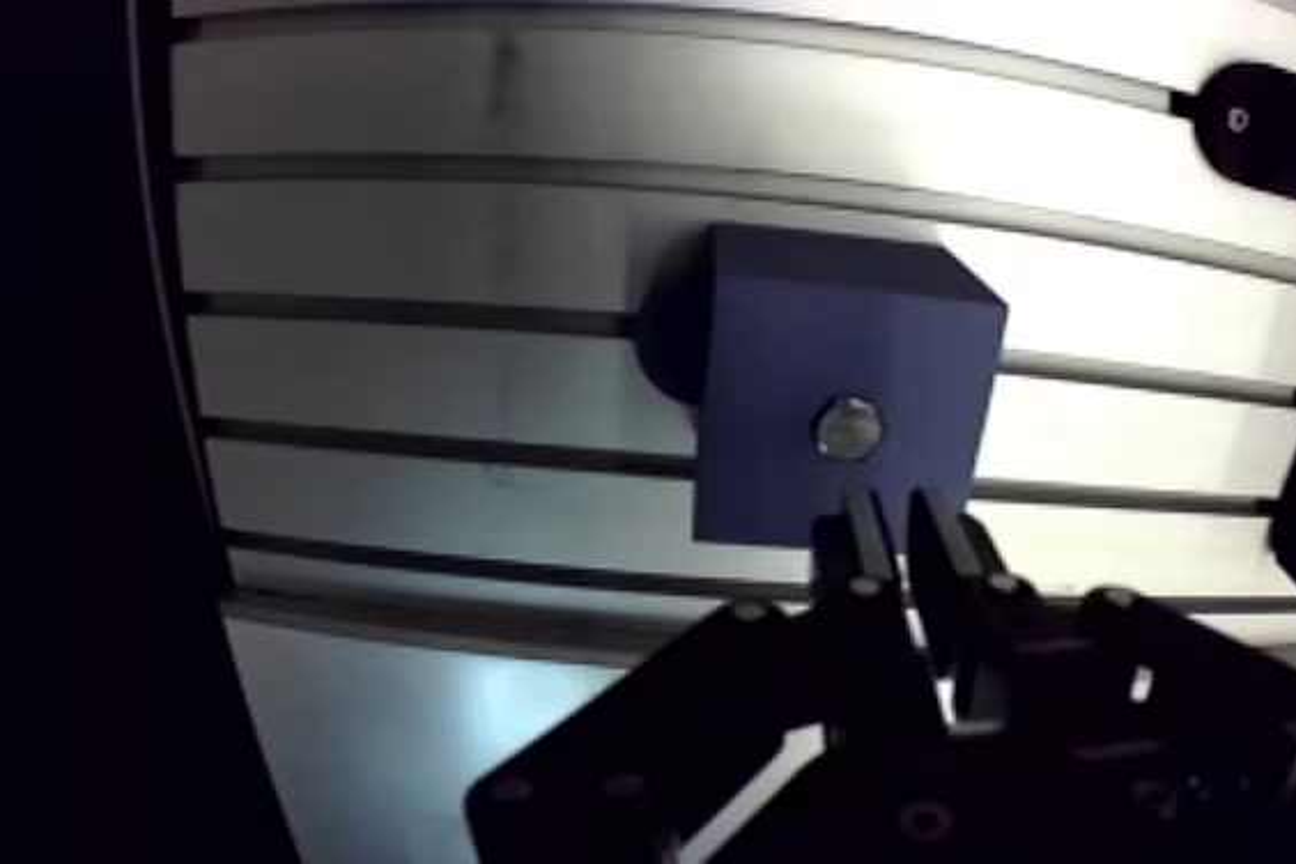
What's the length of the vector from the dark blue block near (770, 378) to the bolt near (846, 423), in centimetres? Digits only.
2.3

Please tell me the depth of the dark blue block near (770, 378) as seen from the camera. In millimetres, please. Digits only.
220

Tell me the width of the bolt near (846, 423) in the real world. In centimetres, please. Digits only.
1.7

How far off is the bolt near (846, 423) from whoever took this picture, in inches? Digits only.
8.8

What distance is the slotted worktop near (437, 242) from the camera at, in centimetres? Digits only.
27.2

